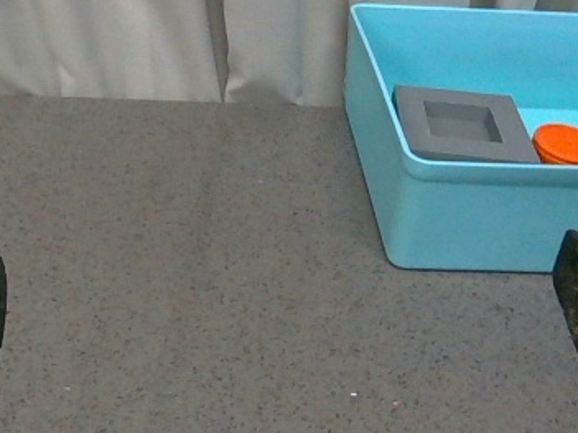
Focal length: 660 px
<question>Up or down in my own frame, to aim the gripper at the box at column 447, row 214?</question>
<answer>Down</answer>
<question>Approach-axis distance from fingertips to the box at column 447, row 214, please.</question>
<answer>~27.1 cm</answer>
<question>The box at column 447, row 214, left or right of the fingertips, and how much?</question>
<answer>Right by 14.7 cm</answer>
